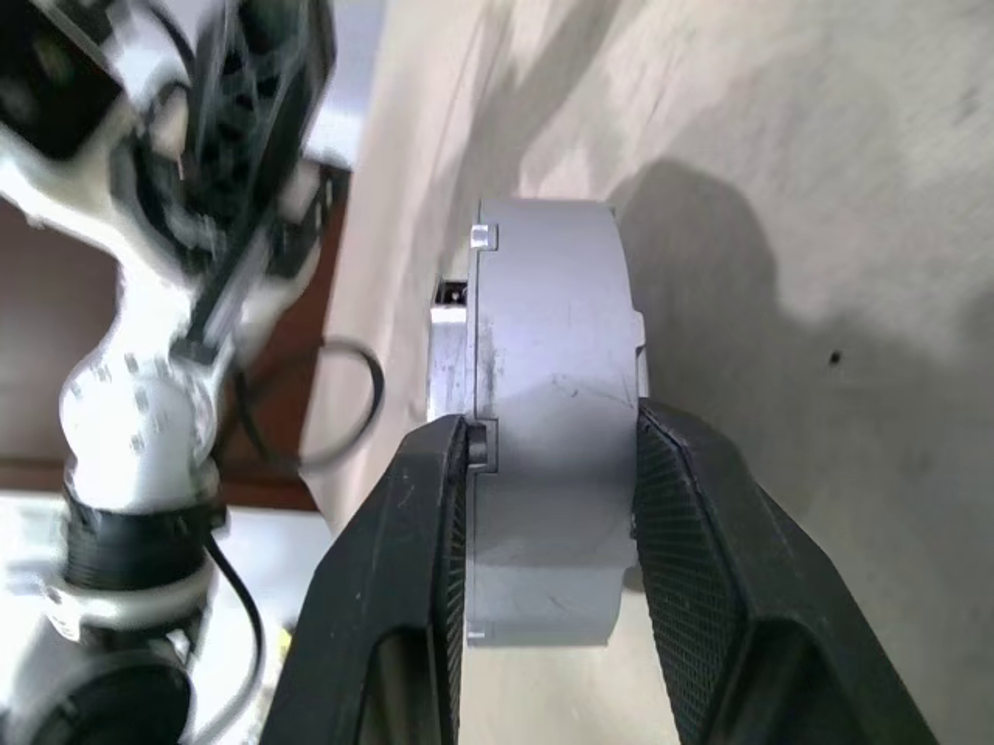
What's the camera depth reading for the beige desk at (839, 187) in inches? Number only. 4.1
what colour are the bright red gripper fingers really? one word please black
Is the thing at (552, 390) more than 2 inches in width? no
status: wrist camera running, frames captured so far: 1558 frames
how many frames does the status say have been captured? the status says 1558 frames have been captured.
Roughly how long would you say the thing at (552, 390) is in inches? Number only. 3.2
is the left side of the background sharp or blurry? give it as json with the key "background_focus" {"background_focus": "blurry"}
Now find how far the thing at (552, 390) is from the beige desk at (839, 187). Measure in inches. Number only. 2.5
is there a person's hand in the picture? no, there's no hand in view.
